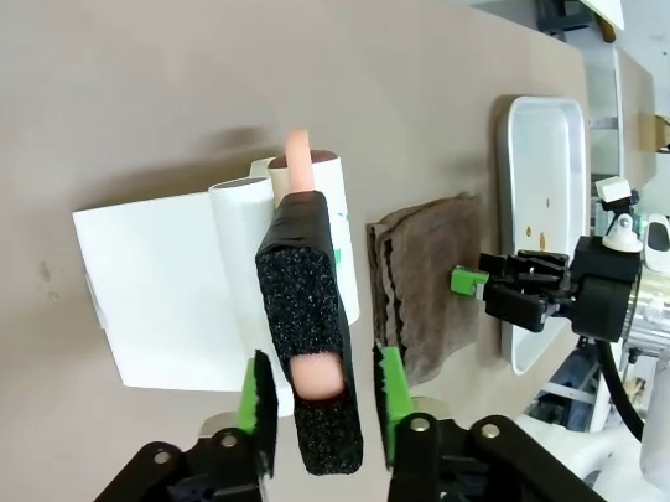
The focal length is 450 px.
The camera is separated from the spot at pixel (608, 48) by 3218 mm.
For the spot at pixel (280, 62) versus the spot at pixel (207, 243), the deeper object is the spot at pixel (280, 62).
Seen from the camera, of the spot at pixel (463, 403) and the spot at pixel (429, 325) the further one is the spot at pixel (463, 403).
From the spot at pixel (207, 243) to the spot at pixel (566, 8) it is 4333 mm.
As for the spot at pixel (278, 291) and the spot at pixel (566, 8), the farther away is the spot at pixel (566, 8).
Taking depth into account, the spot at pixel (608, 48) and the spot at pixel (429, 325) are 4130 mm apart.
